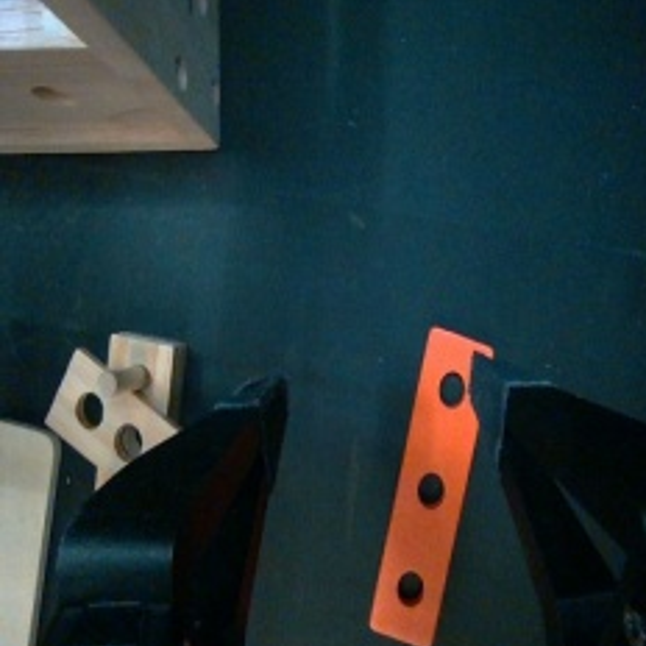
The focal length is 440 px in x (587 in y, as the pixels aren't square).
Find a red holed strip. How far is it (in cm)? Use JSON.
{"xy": [441, 441], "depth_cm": 19.7}
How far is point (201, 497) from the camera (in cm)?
7.9
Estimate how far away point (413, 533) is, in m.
0.20
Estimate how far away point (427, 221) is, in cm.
19.7
